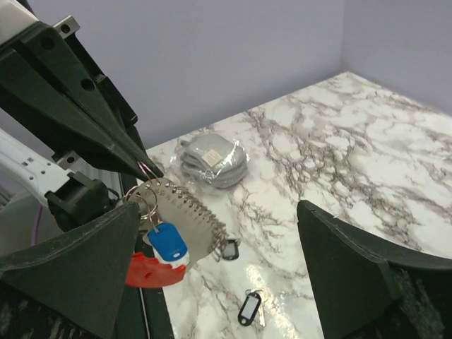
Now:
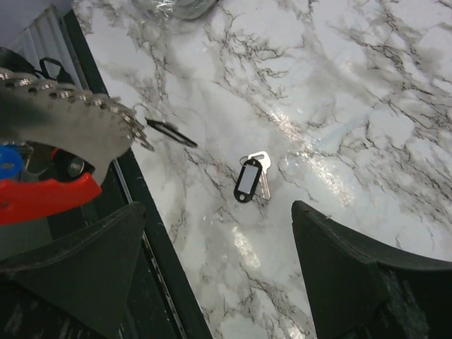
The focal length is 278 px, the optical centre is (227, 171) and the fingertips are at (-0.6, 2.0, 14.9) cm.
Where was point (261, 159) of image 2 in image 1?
[260, 293]
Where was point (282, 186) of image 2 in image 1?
[275, 316]
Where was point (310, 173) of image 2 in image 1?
[296, 310]
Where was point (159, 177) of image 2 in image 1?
[178, 295]
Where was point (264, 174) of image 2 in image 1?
[262, 305]
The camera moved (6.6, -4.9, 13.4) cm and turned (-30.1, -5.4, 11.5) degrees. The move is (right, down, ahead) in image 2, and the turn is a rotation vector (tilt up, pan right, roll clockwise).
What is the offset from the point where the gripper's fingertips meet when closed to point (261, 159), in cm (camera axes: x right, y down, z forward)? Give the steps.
Same point in image 1: (260, 293)
Lens distortion: small
Corrected for the turn = (260, 293) rotated by (30.1, 5.4, -11.5) degrees = (292, 130)
Shift in x = 292 − 261 = 31 px
Pixels from centre = 292 − 227 = 65 px
Depth = (focal length × move right − pixels from centre × move ahead) ÷ shift = (278 × 6.6 − 65 × 13.4) ÷ 31 = (1834.8 − 871) ÷ 31 = 963.8 ÷ 31 = 31.1 cm
Right of the camera = (x − centre x) × depth ÷ focal length = (261 − 227) × 31.1 ÷ 278 = 3.8 cm
Down from the camera = (y − centre y) × depth ÷ focal length = (159 − 171) × 31.1 ÷ 278 = -1.3 cm
Offset = (right, down, depth) − fingertips = (3.8, -1.3, 31.1) − (-0.6, 2.0, 14.9) = (4.4, -3.3, 16.2) cm
If I closed now, would that point be between the fingertips? no
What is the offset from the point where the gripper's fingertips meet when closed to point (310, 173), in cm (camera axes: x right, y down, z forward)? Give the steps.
Same point in image 1: (296, 310)
Lens distortion: small
Corrected for the turn = (296, 310) rotated by (30.1, 5.4, -11.5) degrees = (328, 139)
Shift in y = 139 − 173 = -34 px
Pixels from centre = 139 − 171 = -32 px
Depth = (focal length × move down − pixels from centre × move ahead) ÷ shift = (278 × (-4.9) − (-32) × 13.4) ÷ (-34) = (-1362.2 − (-428.8)) ÷ (-34) = -933.4 ÷ (-34) = 27.5 cm
Right of the camera = (x − centre x) × depth ÷ focal length = (310 − 227) × 27.5 ÷ 278 = 8.2 cm
Down from the camera = (y − centre y) × depth ÷ focal length = (173 − 171) × 27.5 ÷ 278 = 0.2 cm
Offset = (right, down, depth) − fingertips = (8.2, 0.2, 27.5) − (-0.6, 2.0, 14.9) = (8.8, -1.8, 12.6) cm
If I closed now, would that point be between the fingertips? no
